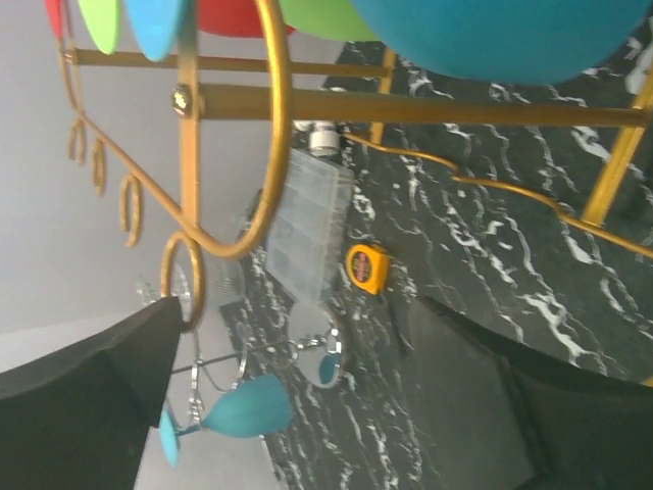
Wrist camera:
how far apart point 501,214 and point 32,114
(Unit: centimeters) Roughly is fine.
51 centimetres
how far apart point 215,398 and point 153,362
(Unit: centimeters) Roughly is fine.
97 centimetres
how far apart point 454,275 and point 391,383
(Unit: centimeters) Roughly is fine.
18 centimetres
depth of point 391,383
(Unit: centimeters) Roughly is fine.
57 centimetres
